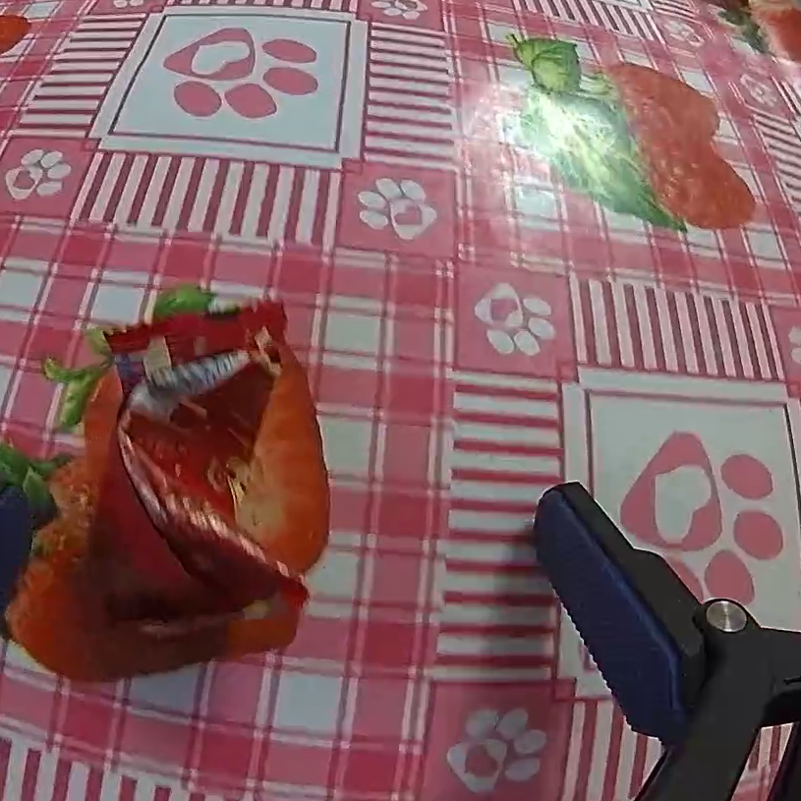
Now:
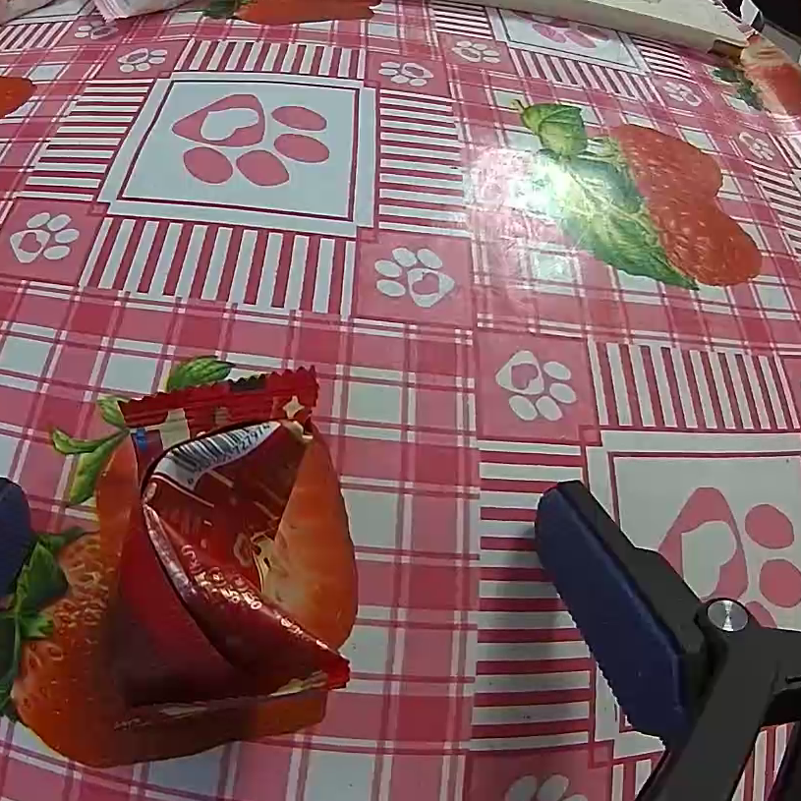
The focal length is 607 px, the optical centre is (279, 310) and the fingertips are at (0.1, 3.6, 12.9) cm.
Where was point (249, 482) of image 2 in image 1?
[222, 411]
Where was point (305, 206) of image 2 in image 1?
[292, 138]
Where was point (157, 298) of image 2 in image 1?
[145, 230]
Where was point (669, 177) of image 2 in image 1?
[664, 117]
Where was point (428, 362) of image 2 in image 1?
[407, 293]
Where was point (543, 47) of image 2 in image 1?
out of view
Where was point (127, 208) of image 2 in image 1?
[117, 143]
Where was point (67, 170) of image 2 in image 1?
[60, 107]
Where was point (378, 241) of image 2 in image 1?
[363, 172]
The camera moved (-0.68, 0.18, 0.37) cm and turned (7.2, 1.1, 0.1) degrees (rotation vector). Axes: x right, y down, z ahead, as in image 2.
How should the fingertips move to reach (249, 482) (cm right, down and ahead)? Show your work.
Same point in image 1: (222, 411)
Lens distortion: small
Corrected for the turn = (222, 411) rotated by (-7.2, -1.1, -0.1) degrees = (209, 492)
Parallax in x = 209 − 249 = -40 px
Pixels from centre = 209 − 279 = -70 px
Depth = (focal length × move right − pixels from centre × move ahead) / parallax = (607 × (-0.68) − (-70) × 0.37) / (-40) = (-412.76 − (-25.9)) / (-40) = -386.86 / (-40) = 9.7 cm
Right of the camera = (x − centre x) × depth / focal length = (249 − 279) × 9.7 / 607 = -0.5 cm
Down from the camera = (y − centre y) × depth / focal length = (482 − 310) × 9.7 / 607 = 2.7 cm
From the fingertips = (right, down, depth) − fingertips = (-0.5, 2.7, 9.7) − (0.1, 3.6, 12.9) = (-0.6, -0.9, -3.2) cm
If I closed now, would that point be between the fingertips? maybe
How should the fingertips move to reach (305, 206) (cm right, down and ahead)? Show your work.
Same point in image 1: (292, 138)
Lens distortion: small
Corrected for the turn = (292, 138) rotated by (-7.2, -1.1, -0.1) degrees = (280, 218)
Parallax in x = 280 − 305 = -25 px
Pixels from centre = 280 − 279 = 1 px
Depth = (focal length × move right − pixels from centre × move ahead) / parallax = (607 × (-0.68) − 1 × 0.37) / (-25) = (-412.76 − 0.37) / (-25) = -413.13 / (-25) = 16.5 cm
Right of the camera = (x − centre x) × depth / focal length = (305 − 279) × 16.5 / 607 = 0.7 cm
Down from the camera = (y − centre y) × depth / focal length = (206 − 310) × 16.5 / 607 = -2.8 cm
From the fingertips = (right, down, depth) − fingertips = (0.7, -2.8, 16.5) − (0.1, 3.6, 12.9) = (0.6, -6.4, 3.6) cm
If I closed now, would that point be between the fingertips? no
